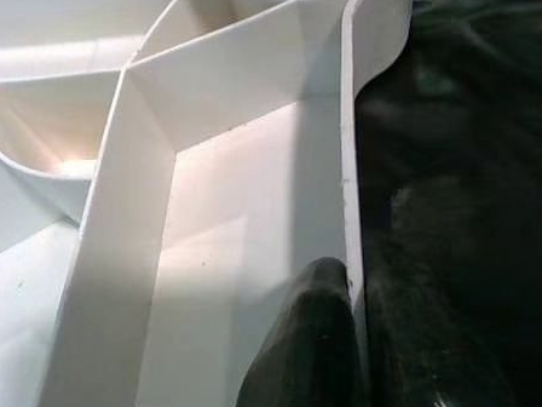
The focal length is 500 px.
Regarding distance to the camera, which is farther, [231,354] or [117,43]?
[117,43]

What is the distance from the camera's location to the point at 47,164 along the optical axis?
6.84 inches

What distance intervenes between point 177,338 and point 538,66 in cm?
14.6

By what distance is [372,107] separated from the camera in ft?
0.548

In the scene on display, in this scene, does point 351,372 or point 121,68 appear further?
point 121,68

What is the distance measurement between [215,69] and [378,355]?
118 mm

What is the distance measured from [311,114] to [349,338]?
4.56 inches

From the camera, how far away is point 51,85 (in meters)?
0.164

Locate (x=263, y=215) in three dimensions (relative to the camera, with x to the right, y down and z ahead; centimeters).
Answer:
(-0.2, 0.4, 15.1)

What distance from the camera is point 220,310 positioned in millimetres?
135

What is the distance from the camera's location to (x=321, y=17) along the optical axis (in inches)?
6.13

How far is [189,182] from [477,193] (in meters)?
0.091

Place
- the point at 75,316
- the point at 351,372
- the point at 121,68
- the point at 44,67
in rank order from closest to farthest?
the point at 351,372 < the point at 75,316 < the point at 121,68 < the point at 44,67

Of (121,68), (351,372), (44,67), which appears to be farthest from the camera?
(44,67)

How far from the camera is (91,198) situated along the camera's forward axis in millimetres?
129

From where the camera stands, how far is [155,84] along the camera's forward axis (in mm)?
161

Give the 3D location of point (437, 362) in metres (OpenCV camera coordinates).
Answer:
(0.021, 0.020, 0.060)

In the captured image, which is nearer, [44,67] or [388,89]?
[388,89]

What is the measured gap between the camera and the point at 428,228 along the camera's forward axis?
0.137 metres

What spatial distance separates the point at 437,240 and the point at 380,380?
7.7 centimetres

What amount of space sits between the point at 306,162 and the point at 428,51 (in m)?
0.064

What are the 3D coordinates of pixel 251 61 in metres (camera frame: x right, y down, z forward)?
(-0.006, -0.046, 0.161)

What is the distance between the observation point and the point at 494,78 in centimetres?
16.4
